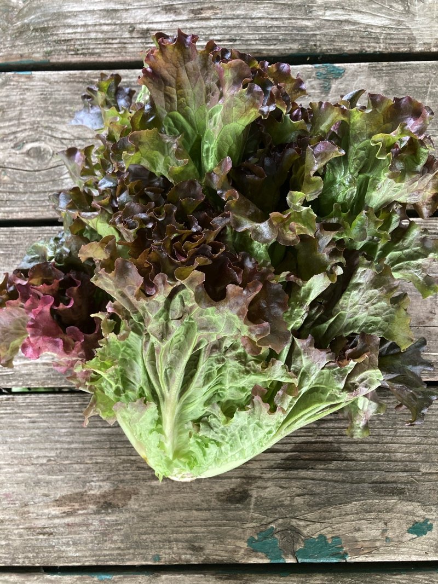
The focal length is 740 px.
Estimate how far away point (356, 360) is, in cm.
59.4
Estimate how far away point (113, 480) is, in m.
0.735
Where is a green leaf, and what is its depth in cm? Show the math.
Position in the image: (376, 312)
Opposite edges: (311, 328), (408, 298)
Size in pixels = √((408 - 311)² + (328 - 298)²) = 102 px
Actual size ≈ 8.3 cm
Distance = focal length · actual size / size in pixels = 740 · 8.3 / 102 = 60.2 cm
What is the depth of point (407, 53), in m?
0.756
